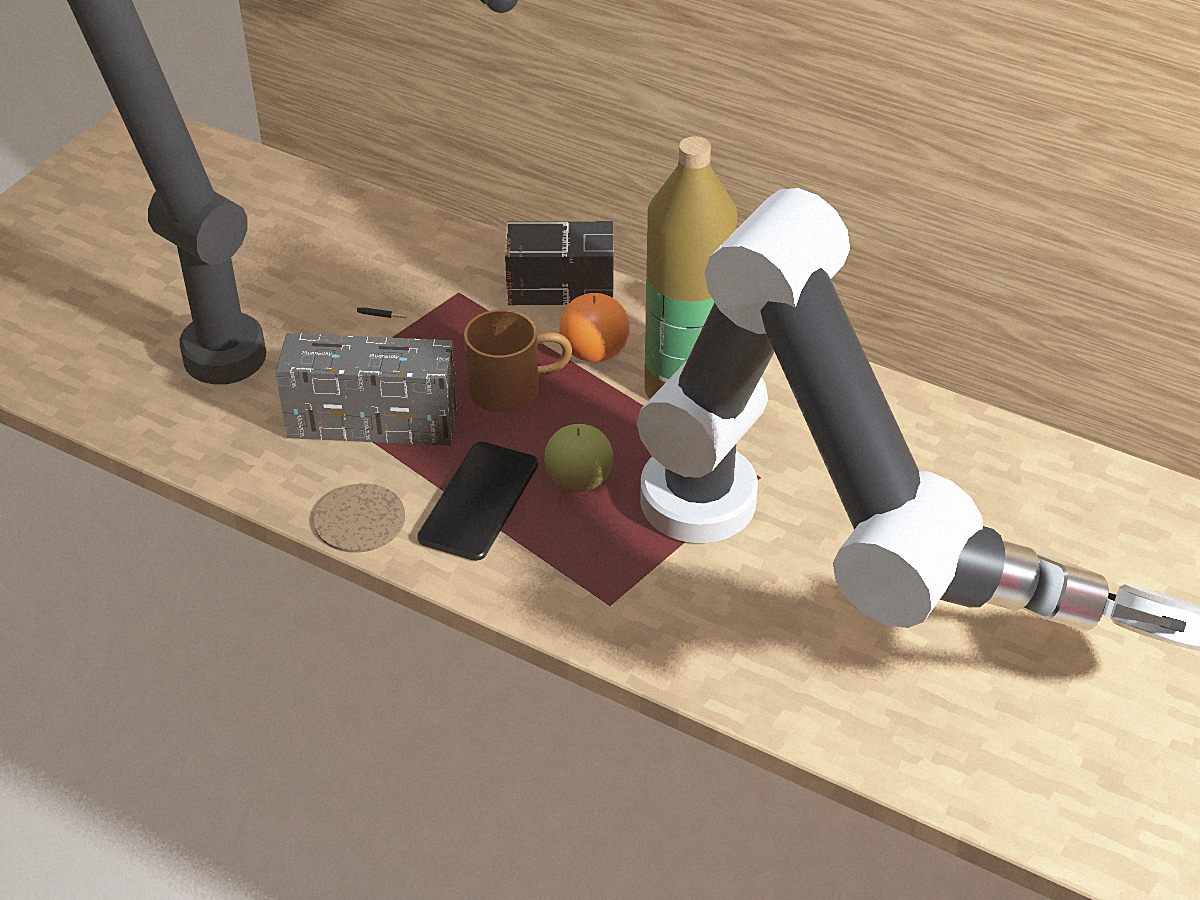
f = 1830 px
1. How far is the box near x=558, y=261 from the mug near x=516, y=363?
0.18 metres.
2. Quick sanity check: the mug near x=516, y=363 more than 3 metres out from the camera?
Nope.
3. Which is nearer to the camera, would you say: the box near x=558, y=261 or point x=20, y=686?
The box near x=558, y=261.
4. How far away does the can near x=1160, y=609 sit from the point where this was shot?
1.54 metres.
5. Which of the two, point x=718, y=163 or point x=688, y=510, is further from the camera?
Point x=718, y=163.
